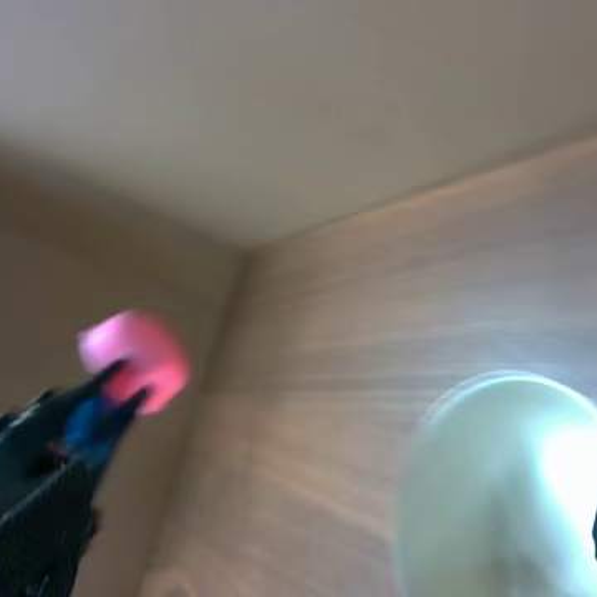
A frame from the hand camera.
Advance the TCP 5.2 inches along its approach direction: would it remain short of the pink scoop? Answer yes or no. Yes.
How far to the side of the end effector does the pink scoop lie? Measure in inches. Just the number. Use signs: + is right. -5.9
